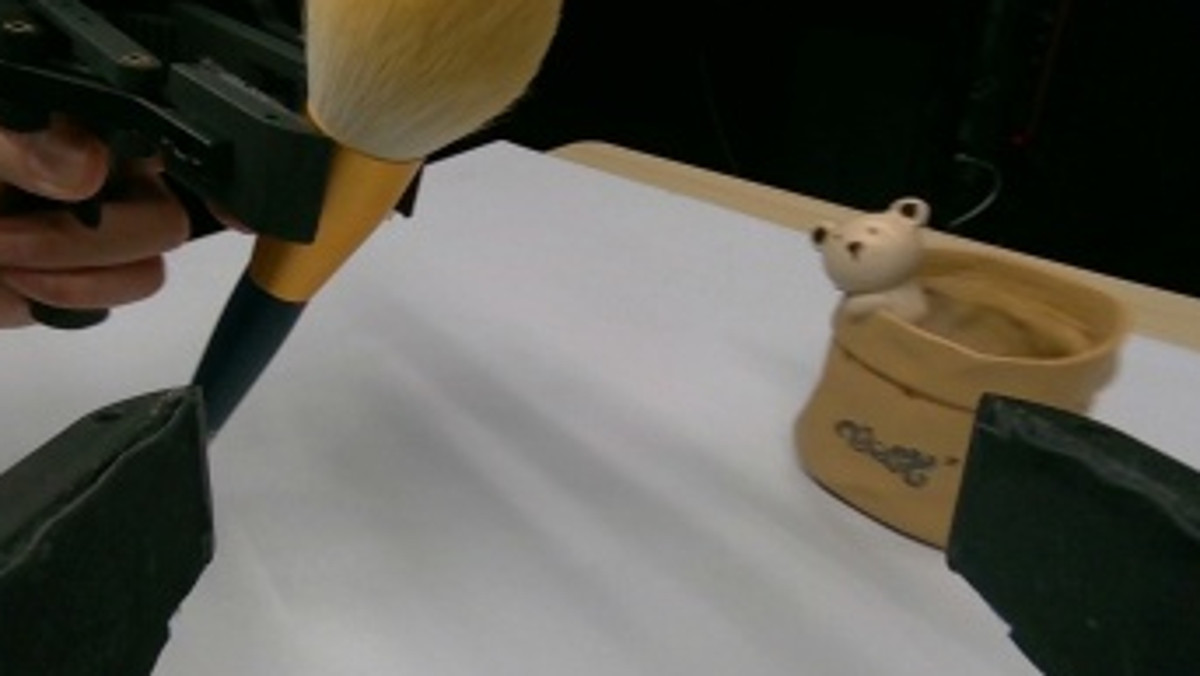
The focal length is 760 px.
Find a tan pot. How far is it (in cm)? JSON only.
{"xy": [1019, 330], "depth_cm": 25.4}
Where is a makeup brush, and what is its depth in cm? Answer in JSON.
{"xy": [428, 5], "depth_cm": 12.2}
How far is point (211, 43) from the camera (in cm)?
19.8
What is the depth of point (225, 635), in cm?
25.0
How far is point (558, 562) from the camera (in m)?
0.262
